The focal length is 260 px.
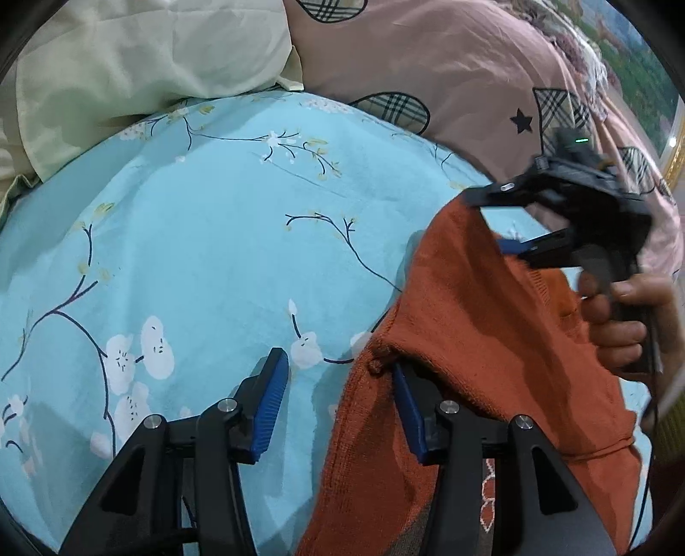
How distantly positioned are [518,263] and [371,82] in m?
0.367

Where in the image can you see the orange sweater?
(492,342)

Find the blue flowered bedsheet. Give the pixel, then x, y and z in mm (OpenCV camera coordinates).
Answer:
(193, 239), at (-85, -29, 138)

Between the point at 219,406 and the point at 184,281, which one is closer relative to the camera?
the point at 219,406

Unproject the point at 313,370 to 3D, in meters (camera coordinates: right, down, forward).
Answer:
(-0.011, 0.039, 0.120)

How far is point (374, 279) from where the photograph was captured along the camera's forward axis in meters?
0.174

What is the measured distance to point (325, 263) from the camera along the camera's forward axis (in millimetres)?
168

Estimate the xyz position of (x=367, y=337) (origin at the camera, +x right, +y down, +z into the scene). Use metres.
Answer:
(0.017, 0.027, 0.144)

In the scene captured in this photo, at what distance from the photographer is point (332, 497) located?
0.082 m

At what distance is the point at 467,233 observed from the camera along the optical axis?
0.177 meters

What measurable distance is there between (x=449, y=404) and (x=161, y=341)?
11.7 cm

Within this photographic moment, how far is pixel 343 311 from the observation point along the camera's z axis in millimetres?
149

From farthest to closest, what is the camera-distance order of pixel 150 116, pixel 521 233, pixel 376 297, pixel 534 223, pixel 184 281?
pixel 534 223 → pixel 521 233 → pixel 150 116 → pixel 376 297 → pixel 184 281

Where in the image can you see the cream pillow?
(141, 64)

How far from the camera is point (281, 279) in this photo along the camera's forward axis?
147mm

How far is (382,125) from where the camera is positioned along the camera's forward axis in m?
0.353

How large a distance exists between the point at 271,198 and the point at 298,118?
0.592ft

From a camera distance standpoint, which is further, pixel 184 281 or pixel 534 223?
pixel 534 223

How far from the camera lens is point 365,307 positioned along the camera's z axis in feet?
0.513

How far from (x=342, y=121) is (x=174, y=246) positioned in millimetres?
298
